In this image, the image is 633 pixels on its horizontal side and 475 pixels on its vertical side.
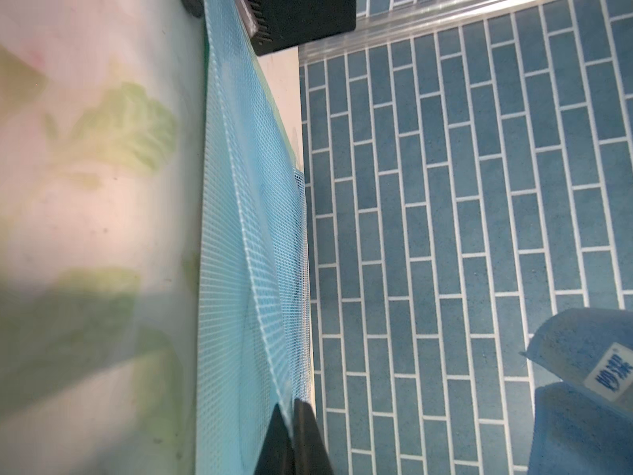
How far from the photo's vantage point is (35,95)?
0.061 m

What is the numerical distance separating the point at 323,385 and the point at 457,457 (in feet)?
0.783

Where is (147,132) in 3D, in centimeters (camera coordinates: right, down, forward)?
(-6.4, -3.7, 9.6)

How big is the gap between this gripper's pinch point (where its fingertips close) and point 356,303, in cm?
41.5

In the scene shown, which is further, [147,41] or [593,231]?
[593,231]

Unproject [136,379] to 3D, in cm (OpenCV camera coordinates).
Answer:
(-6.0, 4.4, 8.0)

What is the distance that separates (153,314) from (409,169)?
0.484 meters

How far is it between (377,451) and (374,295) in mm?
256

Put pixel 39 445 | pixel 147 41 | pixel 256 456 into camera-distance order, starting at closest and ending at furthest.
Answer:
1. pixel 39 445
2. pixel 147 41
3. pixel 256 456

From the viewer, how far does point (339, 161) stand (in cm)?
52.2

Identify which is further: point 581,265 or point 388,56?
point 388,56

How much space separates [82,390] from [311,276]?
1.481 ft

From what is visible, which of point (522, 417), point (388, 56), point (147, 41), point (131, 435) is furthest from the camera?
point (388, 56)

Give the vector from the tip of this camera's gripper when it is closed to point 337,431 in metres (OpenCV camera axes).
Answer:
(0.047, 0.282, 0.390)

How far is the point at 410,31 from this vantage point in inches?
20.52

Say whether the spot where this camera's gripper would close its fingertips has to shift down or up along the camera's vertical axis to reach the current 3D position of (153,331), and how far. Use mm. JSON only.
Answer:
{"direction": "up", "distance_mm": 24}

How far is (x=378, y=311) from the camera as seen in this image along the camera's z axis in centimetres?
48.6

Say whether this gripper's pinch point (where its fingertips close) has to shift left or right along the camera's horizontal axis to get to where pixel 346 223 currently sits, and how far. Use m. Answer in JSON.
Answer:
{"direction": "right", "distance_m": 0.062}

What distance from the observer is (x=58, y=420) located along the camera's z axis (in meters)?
0.057

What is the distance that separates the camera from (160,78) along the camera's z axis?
0.349 ft

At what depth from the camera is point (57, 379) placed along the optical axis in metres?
0.058

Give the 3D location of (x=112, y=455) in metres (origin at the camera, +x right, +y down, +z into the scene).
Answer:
(-0.060, 0.060, 0.069)

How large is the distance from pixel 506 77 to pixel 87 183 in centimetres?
60.6

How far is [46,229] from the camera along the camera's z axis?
0.060m

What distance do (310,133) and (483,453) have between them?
1.953ft

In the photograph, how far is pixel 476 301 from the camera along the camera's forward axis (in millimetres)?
462

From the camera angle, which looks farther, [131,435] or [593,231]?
[593,231]
